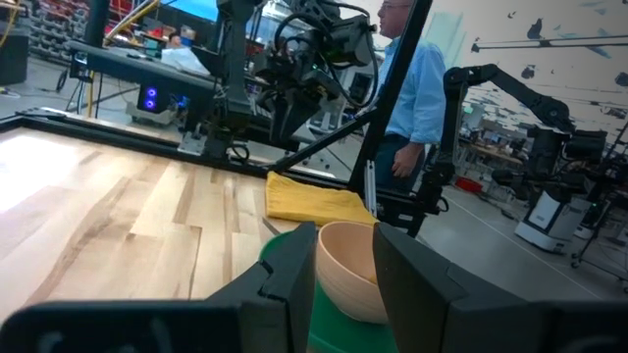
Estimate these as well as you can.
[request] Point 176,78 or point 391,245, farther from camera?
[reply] point 176,78
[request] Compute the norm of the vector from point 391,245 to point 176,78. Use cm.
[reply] 116.8
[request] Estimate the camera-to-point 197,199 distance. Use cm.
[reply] 50.3
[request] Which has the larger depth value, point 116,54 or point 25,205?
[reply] point 116,54
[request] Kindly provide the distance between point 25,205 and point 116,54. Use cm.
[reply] 95.2
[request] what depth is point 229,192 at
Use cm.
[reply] 56.2
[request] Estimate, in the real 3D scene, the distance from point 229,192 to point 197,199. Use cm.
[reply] 6.8
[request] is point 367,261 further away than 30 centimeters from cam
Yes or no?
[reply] Yes.
